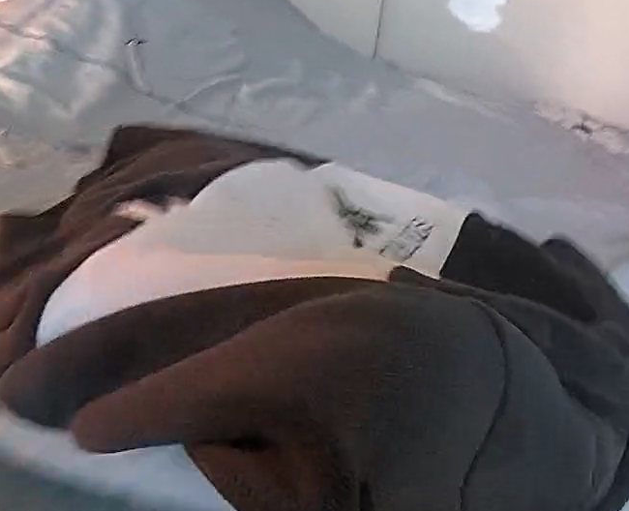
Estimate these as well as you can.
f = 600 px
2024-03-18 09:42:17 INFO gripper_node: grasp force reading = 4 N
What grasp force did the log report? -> The log reported a grasp force of 4 N.
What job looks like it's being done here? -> Someone or something seems to be handling laundry, perhaps folding or picking up a piece of clothing.
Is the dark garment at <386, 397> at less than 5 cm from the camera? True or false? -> False
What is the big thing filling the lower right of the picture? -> Dark, soft fabric, likely a garment
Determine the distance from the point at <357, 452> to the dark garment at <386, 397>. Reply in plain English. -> 1.1 cm or so.
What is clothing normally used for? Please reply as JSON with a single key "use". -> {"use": "wearing to cover the body and keep warm"}
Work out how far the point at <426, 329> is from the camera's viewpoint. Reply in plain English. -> About 11.1 cm.
